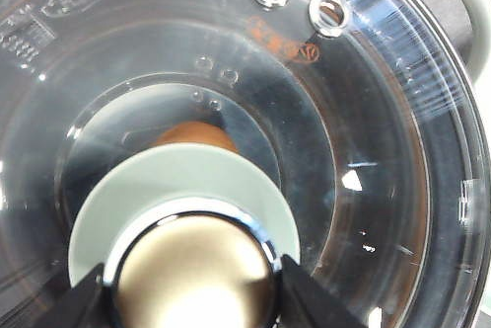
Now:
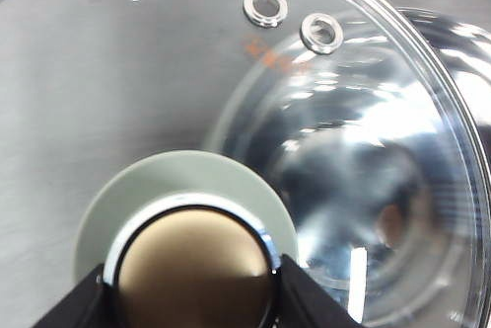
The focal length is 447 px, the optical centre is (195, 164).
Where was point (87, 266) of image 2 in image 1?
moved
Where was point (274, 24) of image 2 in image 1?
moved
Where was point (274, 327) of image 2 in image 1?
on the gripper
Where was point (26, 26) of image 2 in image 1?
out of view
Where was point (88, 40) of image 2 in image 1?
out of view
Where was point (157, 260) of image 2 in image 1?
moved
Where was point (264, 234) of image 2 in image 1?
moved
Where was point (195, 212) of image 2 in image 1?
moved
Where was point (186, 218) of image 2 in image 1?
moved
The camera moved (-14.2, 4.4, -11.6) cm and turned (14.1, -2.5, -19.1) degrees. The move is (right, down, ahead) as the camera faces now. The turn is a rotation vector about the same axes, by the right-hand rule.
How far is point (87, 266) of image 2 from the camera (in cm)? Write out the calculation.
Same point in image 1: it moved, so can't triangulate
Depth ≈ 12.6 cm
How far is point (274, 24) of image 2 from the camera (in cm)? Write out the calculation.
Same point in image 1: it moved, so can't triangulate
Depth ≈ 19.0 cm
